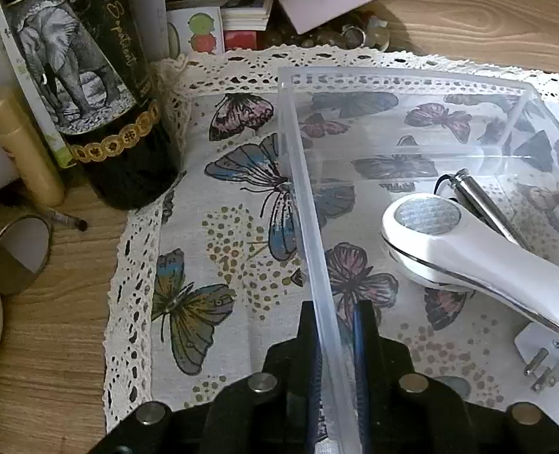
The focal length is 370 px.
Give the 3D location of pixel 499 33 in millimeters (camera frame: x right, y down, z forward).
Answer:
(245, -227, 322)

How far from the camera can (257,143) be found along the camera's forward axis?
0.819 feet

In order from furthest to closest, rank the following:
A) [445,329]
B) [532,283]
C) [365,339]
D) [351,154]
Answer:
[351,154]
[445,329]
[532,283]
[365,339]

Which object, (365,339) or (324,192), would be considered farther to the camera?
(324,192)

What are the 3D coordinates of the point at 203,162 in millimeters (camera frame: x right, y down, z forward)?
(-53, -44, 246)

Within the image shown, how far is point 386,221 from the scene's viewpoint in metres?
0.177

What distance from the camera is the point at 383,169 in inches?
9.20

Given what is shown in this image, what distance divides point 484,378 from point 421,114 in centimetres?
15.5

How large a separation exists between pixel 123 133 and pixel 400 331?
18.6 cm

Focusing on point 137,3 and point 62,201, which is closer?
point 137,3

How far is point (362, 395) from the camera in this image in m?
0.079

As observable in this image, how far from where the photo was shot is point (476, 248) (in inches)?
5.87

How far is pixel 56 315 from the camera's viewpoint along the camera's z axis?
199 mm

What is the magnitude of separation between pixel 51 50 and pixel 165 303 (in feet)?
0.476

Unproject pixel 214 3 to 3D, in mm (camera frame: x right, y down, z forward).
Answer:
(-48, -144, 204)

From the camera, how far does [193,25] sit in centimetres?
21.4

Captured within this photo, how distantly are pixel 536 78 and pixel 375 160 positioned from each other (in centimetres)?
23.0

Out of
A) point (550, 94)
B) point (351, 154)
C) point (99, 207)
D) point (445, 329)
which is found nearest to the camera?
point (445, 329)

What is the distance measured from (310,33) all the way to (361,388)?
262 millimetres

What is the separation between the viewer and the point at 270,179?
234 millimetres

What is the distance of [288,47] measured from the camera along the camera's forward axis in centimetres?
24.1

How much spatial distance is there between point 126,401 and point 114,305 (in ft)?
0.191

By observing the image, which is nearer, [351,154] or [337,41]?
[351,154]
